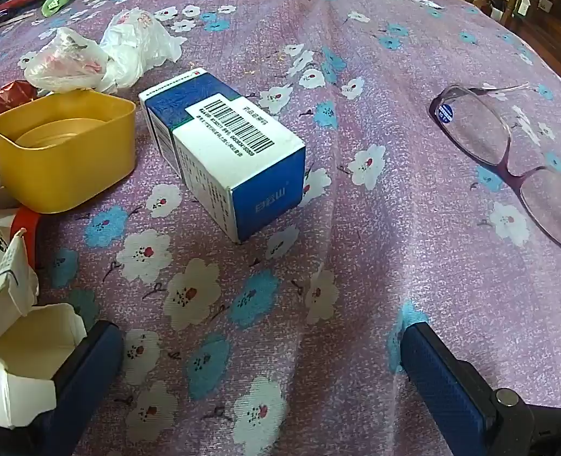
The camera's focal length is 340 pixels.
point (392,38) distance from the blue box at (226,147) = 22.0 centimetres
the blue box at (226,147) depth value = 11.5 centimetres
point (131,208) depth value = 14.1 centimetres
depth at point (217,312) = 11.7 centimetres
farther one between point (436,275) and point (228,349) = point (436,275)
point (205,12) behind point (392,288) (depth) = 15.3 centimetres
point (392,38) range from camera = 24.4 centimetres
